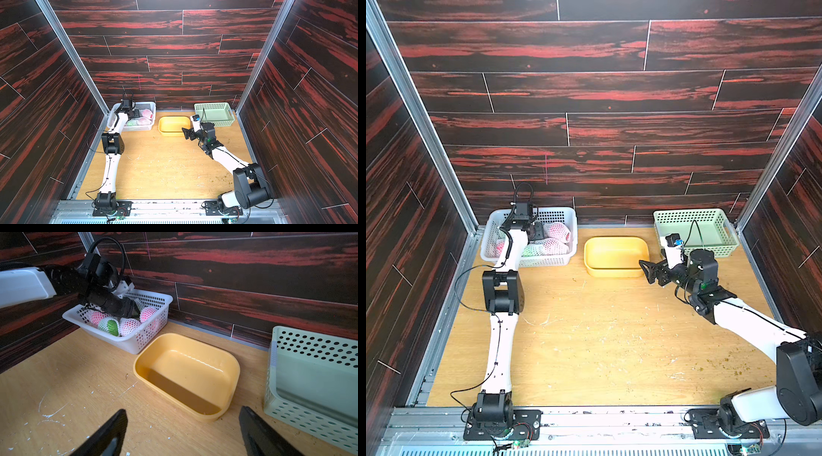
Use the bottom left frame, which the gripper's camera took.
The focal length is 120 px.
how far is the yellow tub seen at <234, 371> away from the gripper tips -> Roughly 23.8 cm.
